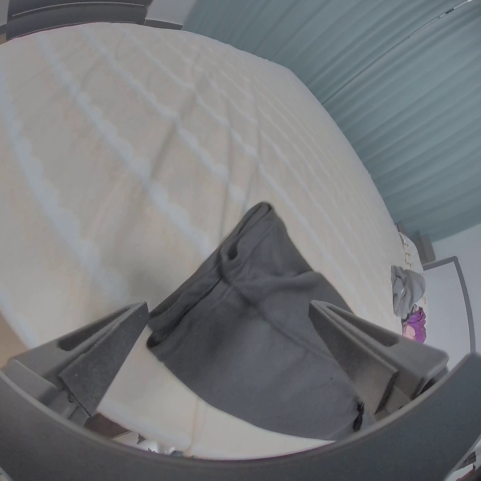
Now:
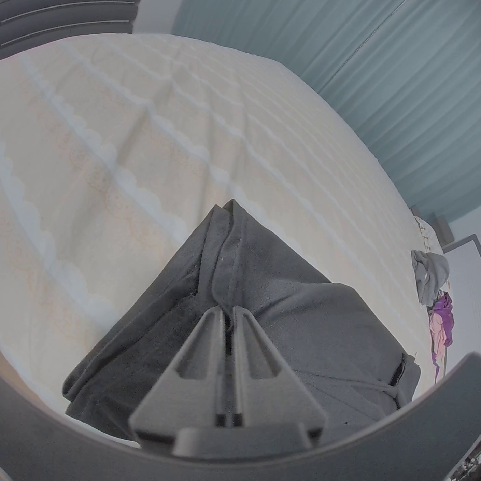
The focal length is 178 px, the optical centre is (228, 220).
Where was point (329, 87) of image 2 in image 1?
[334, 100]
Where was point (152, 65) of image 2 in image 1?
[175, 69]
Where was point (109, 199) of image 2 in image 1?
[146, 212]
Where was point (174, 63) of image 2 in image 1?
[195, 68]
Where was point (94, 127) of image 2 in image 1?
[125, 136]
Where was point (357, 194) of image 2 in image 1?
[347, 211]
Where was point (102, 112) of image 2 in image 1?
[132, 120]
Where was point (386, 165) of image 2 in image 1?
[378, 180]
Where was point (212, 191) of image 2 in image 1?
[230, 209]
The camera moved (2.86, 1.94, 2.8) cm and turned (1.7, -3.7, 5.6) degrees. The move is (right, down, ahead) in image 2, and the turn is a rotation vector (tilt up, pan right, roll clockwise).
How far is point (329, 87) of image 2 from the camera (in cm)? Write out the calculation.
Match in image 1: (334, 100)
Lens distortion: too large to triangulate
Estimated depth ≈ 103.5 cm
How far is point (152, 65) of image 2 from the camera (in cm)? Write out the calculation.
Match in image 1: (175, 69)
Lens distortion: too large to triangulate
Estimated depth ≈ 22.4 cm
